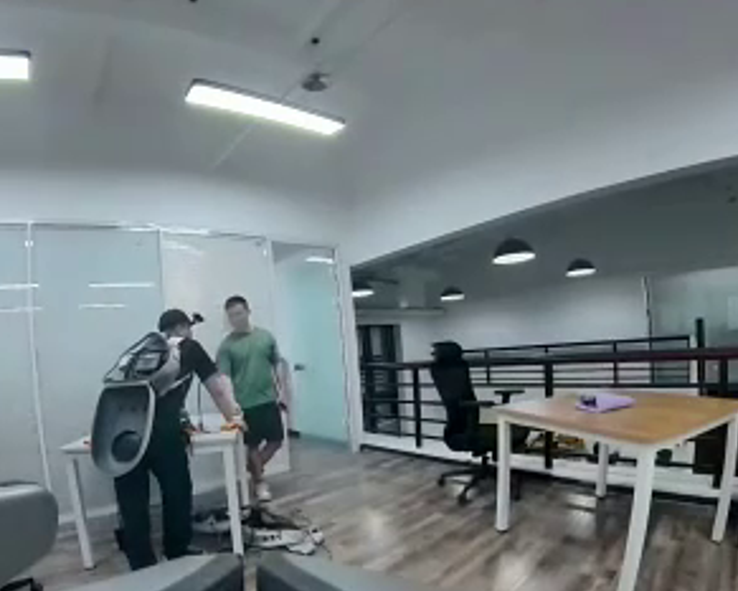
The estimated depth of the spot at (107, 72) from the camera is 256.4 centimeters.
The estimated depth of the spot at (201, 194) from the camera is 348.6 centimeters.
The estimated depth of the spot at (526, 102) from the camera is 324.5 centimeters.
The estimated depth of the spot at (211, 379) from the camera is 200.8 centimeters.
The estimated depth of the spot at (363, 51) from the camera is 330.5 centimeters.
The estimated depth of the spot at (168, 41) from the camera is 256.3 centimeters.
